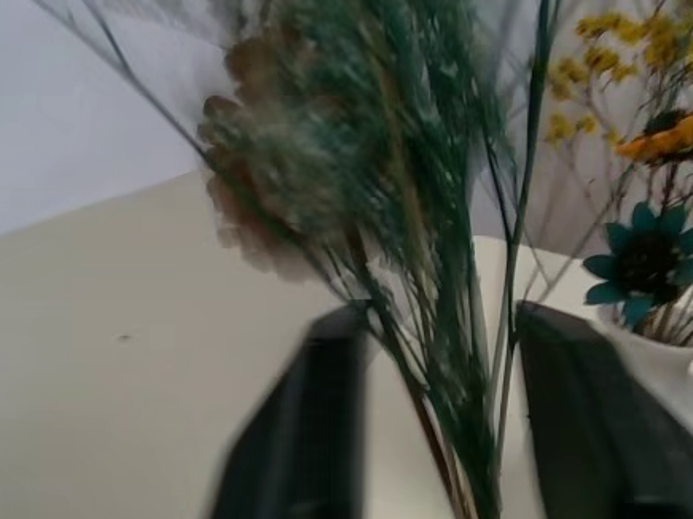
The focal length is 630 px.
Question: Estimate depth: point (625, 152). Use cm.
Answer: Along the camera's viewing axis, point (625, 152) is 21.9 cm out.

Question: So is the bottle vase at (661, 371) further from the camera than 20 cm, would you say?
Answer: yep

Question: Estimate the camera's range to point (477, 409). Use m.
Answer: Measured from the camera, point (477, 409) is 0.086 m away.

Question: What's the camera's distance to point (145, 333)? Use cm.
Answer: In this image, the depth of point (145, 333) is roughly 45.8 cm.

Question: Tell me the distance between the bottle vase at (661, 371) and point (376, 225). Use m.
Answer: Between the bottle vase at (661, 371) and point (376, 225), the distance is 0.205 m.

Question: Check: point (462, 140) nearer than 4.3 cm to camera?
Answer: nope

